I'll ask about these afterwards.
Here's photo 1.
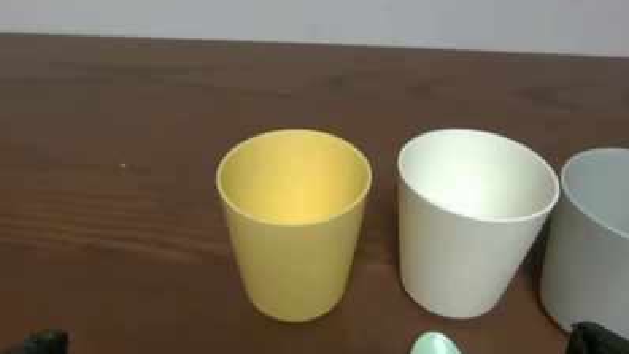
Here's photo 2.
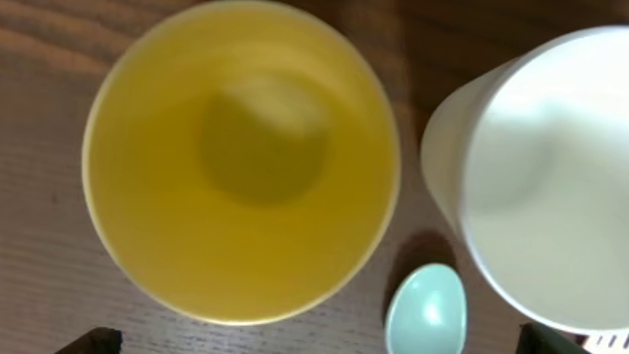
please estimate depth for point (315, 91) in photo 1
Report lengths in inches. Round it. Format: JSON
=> {"result_in": 20}
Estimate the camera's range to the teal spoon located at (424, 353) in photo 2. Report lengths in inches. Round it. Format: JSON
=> {"result_in": 8}
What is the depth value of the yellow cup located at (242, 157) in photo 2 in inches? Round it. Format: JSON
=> {"result_in": 8}
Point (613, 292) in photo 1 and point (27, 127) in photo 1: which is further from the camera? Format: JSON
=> {"result": "point (27, 127) in photo 1"}
